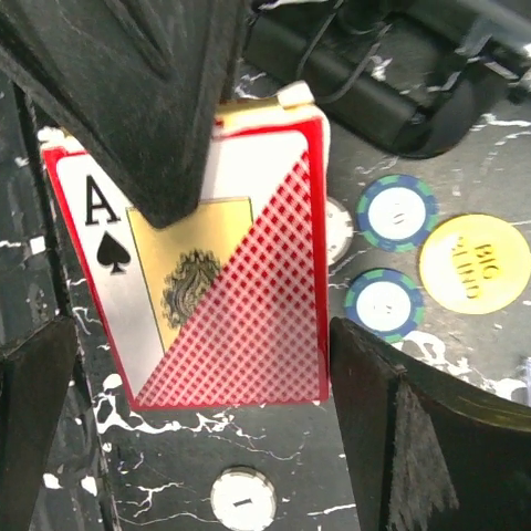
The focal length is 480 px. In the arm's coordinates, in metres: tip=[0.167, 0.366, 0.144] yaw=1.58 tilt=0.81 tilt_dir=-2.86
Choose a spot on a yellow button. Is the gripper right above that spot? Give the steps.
Yellow button: at (475, 262)
Going straight down, the gripper lands at: (197, 327)
Error right in the picture ≈ 0.105 m
Error up in the picture ≈ 0.011 m
Picture right, in the arm's axes = (cos(yaw), sin(yaw)) = (cos(1.58), sin(1.58)) = (-0.009, 1.000)
Picture up, in the arm's axes = (-sin(yaw), cos(yaw)) = (-1.000, -0.009)
Move = error right × picture right + error up × picture up = 0.105 × (-0.009, 1.000) + 0.011 × (-1.000, -0.009) = (-0.012, 0.105) m
New position = tip + move = (0.167, 0.366) + (-0.012, 0.105) = (0.155, 0.471) m
Distance to move = √((-0.012)² + 0.105²) = 0.106 m
Lined up (within 0.02 m)? 0.106 ≥ 0.02, so no
